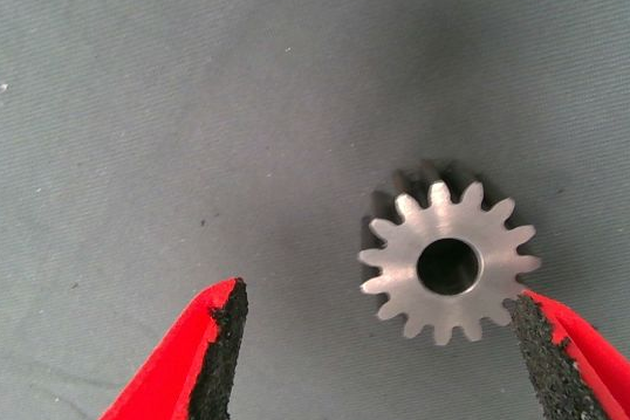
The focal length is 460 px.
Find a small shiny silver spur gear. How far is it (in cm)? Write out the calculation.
Pixel: (418, 262)
Edge pixels: (406, 336), (483, 189)
Apparent size = sqrt((483 - 406)^2 + (336 - 189)^2) = 166 px
True size ≈ 4.0 cm
Depth = focal length * true size / apparent size = 460 * 4.0 / 166 = 11.1 cm
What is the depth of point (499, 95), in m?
0.119
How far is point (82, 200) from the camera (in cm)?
13.2
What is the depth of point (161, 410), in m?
0.064
